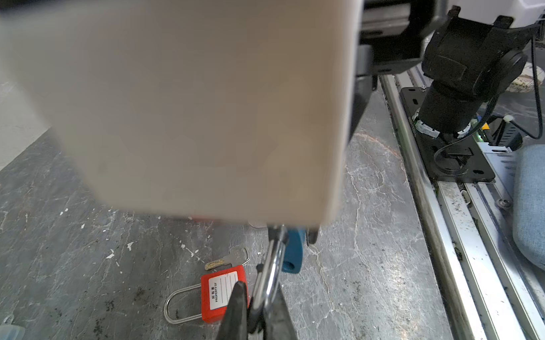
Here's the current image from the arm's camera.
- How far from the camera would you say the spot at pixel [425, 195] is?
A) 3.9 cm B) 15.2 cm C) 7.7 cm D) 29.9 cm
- D
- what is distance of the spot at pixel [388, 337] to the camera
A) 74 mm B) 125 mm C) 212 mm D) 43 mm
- C
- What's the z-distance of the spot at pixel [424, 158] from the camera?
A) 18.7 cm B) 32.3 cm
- B
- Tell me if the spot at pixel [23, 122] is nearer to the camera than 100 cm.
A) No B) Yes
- B
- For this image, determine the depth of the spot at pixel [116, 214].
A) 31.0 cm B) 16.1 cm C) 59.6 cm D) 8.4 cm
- A
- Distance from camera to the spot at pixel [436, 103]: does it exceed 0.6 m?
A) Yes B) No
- B
